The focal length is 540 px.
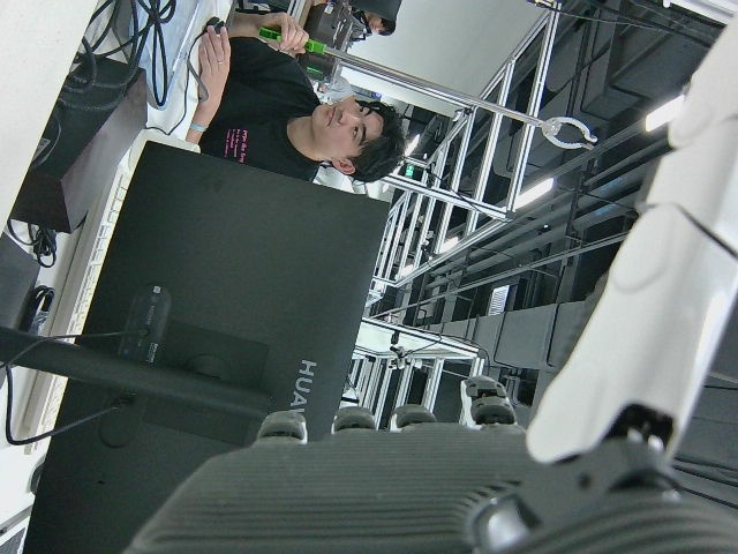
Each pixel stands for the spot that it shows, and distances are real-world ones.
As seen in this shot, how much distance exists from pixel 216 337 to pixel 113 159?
0.816 feet

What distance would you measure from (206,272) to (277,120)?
0.909 meters

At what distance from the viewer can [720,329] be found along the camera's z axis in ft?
0.264

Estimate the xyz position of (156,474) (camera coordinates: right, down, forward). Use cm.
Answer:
(-24.6, 22.2, 61.2)

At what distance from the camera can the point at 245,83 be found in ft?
4.670

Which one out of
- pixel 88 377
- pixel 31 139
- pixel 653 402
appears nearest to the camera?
pixel 653 402

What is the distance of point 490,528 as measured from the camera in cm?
8.5

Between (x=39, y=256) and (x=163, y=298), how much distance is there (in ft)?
0.574

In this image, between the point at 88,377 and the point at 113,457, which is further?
the point at 113,457

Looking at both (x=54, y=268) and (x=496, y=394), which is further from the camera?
(x=54, y=268)

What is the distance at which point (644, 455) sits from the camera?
0.075m

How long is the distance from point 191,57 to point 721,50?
1.108m

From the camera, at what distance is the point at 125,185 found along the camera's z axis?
809 mm

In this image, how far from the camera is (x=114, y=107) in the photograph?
606mm

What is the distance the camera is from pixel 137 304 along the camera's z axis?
2.057ft

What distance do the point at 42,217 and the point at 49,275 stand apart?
0.182 metres

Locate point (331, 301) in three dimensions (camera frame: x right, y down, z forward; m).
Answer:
(-0.047, 0.025, 0.644)

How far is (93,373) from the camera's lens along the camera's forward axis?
0.528m

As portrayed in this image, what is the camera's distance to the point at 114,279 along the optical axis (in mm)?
630

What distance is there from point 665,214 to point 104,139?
64.0 centimetres

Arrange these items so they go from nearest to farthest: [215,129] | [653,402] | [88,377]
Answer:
[653,402], [88,377], [215,129]

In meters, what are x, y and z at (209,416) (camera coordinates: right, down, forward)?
(-0.186, 0.156, 0.618)
